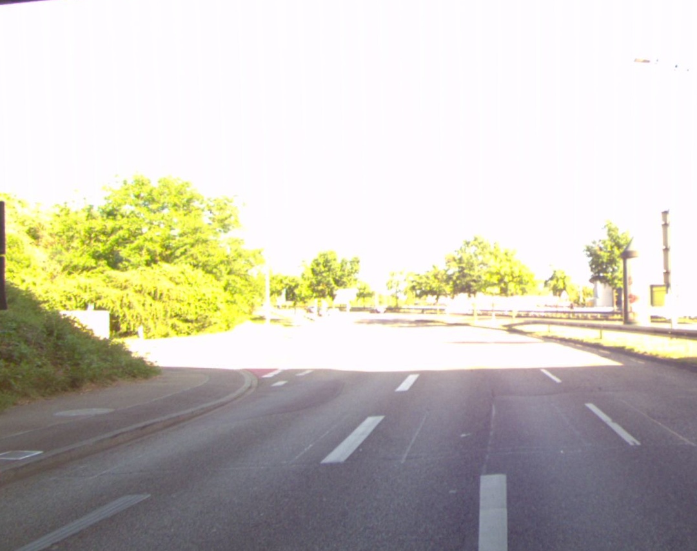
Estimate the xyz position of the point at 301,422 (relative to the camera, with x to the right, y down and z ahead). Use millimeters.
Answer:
(-604, 2431, 10231)

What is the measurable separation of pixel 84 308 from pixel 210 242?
12288 mm

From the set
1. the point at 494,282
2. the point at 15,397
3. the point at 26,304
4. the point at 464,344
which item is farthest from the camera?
the point at 494,282

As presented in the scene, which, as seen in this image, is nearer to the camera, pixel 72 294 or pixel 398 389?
pixel 398 389

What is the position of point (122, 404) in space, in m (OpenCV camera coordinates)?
(-3.84, 2.44, 12.53)

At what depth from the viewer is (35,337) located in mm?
15914

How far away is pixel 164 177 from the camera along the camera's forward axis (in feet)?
200

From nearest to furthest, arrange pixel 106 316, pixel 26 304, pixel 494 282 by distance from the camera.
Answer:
1. pixel 26 304
2. pixel 106 316
3. pixel 494 282

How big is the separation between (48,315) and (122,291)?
29598 mm

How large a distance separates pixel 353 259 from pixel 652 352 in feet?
146

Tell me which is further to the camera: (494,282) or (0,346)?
(494,282)

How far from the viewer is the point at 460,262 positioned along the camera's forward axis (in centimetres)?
5857

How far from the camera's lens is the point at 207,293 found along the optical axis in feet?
167

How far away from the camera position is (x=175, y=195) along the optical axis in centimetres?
6029

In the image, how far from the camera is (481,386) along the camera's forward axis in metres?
12.6

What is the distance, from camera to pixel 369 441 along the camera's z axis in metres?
8.10

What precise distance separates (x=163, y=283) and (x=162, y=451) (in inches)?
1608

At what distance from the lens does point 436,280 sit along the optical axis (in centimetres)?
7244

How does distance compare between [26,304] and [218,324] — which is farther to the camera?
[218,324]

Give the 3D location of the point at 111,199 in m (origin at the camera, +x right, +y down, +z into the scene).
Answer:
(-18.85, -6.36, 60.23)

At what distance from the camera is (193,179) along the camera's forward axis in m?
65.5

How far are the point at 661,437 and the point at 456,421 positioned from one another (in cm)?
322

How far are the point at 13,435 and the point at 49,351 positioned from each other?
5231 millimetres
